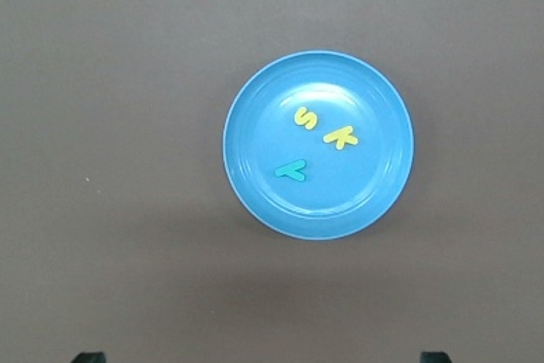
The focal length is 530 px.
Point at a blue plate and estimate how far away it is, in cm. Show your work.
Pixel: (317, 144)
Endpoints: (224, 145), (413, 145)
Span in pixels = 413 - 224 = 189 px
Actual span: about 19.7 cm
Distance from the camera = focal length * actual span / span in pixels = 530 * 19.7 / 189 = 55.2 cm
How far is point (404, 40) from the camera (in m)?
0.563
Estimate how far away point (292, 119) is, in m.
0.565
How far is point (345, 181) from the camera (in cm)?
57.4
